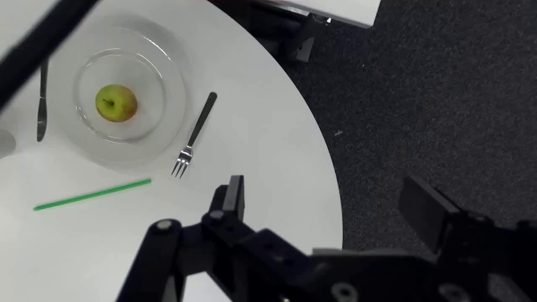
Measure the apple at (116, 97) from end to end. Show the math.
True size ≈ 6.6 cm
Edge pixels: (116, 84), (116, 121)
Size in the image = 121 − 84 = 37 px
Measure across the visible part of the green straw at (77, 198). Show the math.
True size ≈ 25.5 cm
Edge pixels: (33, 209), (151, 180)
Size in the image = √((151 − 33)² + (209 − 180)²) = 122 px
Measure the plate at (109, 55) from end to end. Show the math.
True size ≈ 26.7 cm
Edge pixels: (116, 23), (116, 163)
Size in the image = 163 − 23 = 140 px
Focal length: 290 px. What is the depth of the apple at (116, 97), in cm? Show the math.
Depth = focal length × true size ÷ size in the image = 290 × 6.6 ÷ 37 = 51.7 cm
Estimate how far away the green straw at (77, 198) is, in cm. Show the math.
Depth = focal length × true size ÷ size in the image = 290 × 25.5 ÷ 122 = 60.6 cm
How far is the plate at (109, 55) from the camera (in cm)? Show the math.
Depth = focal length × true size ÷ size in the image = 290 × 26.7 ÷ 140 = 55.3 cm
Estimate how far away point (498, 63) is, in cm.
134.3
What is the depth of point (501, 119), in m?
1.387
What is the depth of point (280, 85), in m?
0.579
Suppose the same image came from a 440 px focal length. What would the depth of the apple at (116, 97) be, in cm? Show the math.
Depth = focal length × true size ÷ size in the image = 440 × 6.6 ÷ 37 = 78.5 cm
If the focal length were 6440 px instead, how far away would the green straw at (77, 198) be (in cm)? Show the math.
Depth = focal length × true size ÷ size in the image = 6440 × 25.5 ÷ 122 = 1346.1 cm
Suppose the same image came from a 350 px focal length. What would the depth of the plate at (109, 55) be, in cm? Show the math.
Depth = focal length × true size ÷ size in the image = 350 × 26.7 ÷ 140 = 66.8 cm
